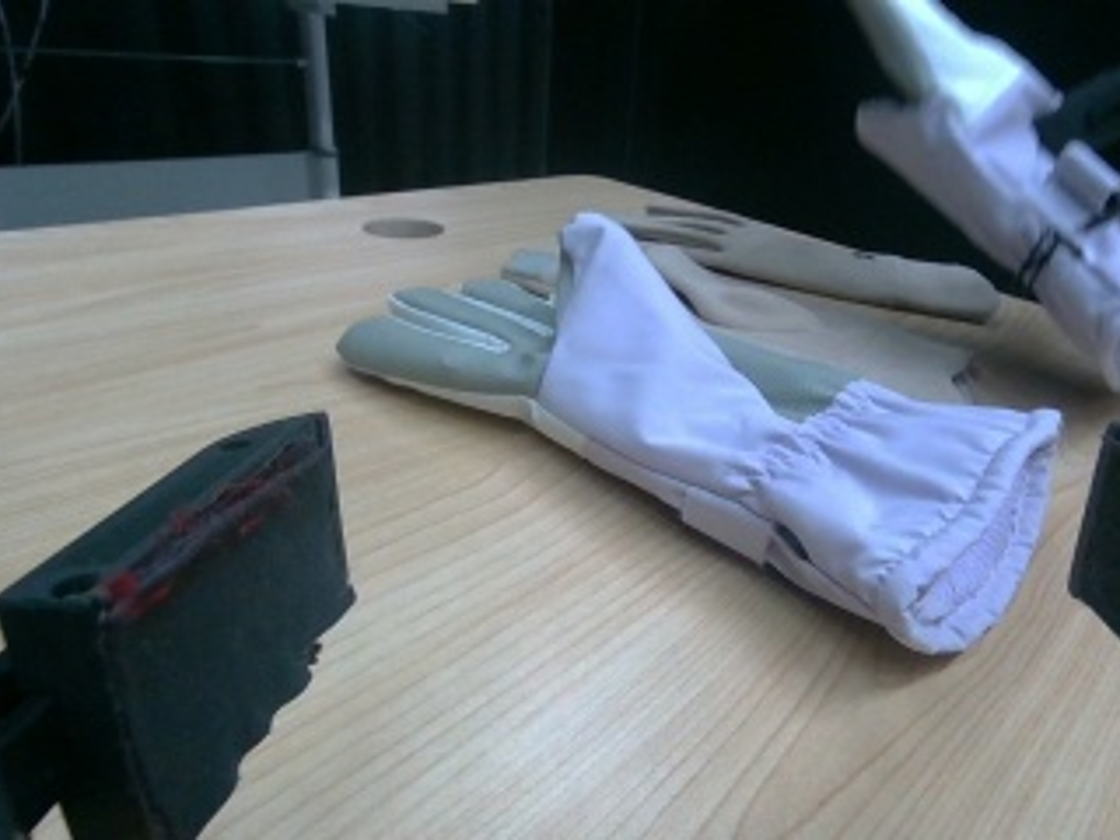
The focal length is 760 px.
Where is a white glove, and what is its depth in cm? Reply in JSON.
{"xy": [876, 495], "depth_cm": 19.5}
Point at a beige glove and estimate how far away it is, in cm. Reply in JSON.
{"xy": [747, 250], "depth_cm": 46.4}
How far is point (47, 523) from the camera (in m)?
0.198
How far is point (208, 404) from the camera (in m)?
0.262
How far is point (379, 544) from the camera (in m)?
0.205
